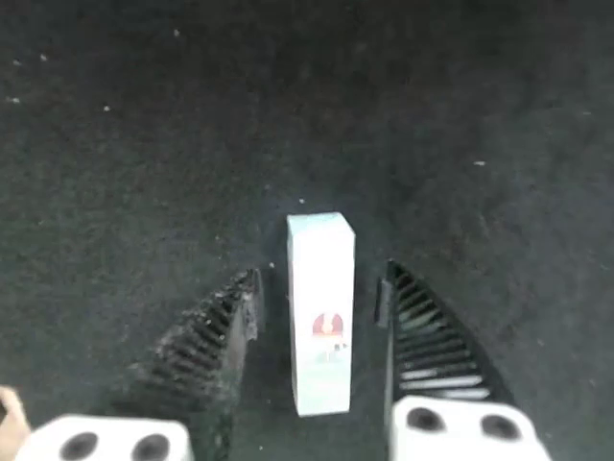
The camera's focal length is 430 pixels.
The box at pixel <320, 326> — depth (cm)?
13.2cm
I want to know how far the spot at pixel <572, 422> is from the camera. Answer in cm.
18.5cm
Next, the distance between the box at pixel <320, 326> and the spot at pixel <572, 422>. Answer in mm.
133mm
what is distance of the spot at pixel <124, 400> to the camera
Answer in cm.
8.5cm
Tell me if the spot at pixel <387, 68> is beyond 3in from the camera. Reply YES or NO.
YES
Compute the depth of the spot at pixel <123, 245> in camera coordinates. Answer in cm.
13.0cm
